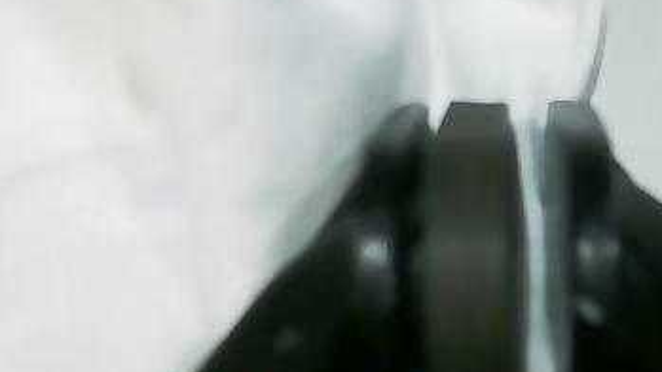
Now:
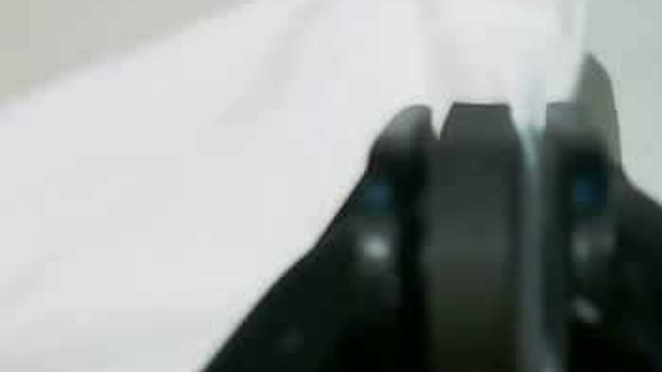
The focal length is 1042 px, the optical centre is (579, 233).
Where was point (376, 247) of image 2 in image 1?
on the gripper
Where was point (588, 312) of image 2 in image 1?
on the gripper
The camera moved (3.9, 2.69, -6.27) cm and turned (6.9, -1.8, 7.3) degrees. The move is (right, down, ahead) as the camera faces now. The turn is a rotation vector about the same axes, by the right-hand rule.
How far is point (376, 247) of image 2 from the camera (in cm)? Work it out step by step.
Same point in image 1: it moves with the camera, so can't triangulate
Depth ≈ 9.2 cm
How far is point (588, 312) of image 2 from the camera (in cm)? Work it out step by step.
Same point in image 1: it moves with the camera, so can't triangulate
Depth ≈ 9.3 cm
